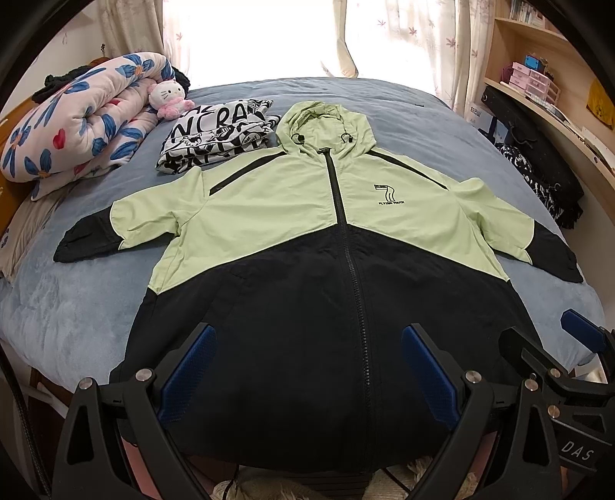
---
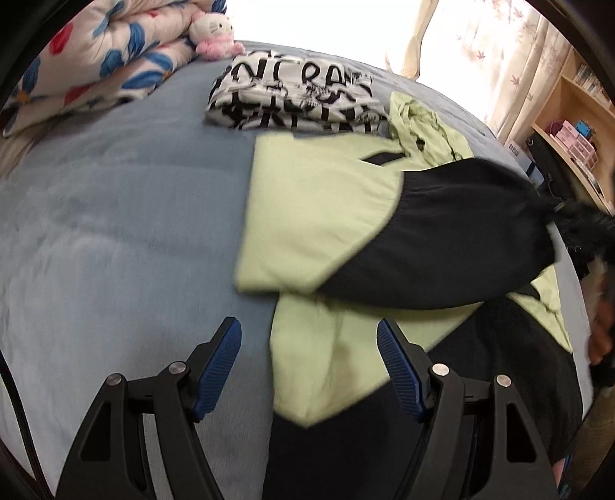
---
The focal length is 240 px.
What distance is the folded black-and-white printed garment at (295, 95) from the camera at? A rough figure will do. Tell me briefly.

31 cm, roughly.

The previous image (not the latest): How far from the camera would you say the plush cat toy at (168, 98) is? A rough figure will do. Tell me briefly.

That's 66 cm.

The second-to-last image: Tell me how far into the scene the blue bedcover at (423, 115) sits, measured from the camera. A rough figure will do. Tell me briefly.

It's 71 cm away.

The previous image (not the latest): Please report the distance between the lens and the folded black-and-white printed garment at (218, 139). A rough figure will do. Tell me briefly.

The camera is 50 cm from the folded black-and-white printed garment at (218, 139).

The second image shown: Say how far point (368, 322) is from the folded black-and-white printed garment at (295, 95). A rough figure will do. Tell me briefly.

It comes to 34 cm.

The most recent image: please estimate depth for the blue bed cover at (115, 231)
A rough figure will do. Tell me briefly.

The blue bed cover at (115, 231) sits about 17 cm away.

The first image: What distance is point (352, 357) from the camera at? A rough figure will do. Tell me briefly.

Around 22 cm.

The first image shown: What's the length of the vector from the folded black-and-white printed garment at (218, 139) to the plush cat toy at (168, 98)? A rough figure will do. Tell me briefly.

50 cm or so.

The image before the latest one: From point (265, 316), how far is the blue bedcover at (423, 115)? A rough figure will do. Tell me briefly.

It comes to 93 cm.

